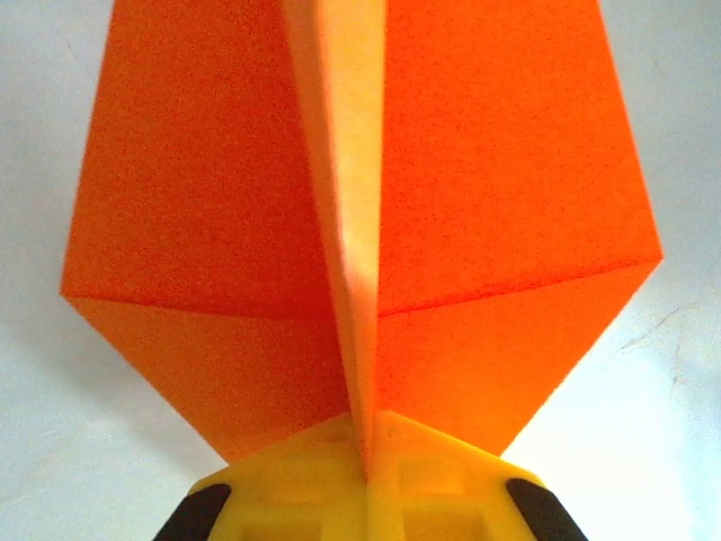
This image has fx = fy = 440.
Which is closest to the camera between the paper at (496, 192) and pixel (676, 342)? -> the paper at (496, 192)
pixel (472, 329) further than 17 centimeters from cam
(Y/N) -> N
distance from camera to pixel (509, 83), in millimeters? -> 65 millimeters
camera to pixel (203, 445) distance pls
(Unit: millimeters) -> 117 millimeters
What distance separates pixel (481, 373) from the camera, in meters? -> 0.079 meters
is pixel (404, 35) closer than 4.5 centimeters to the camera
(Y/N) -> N
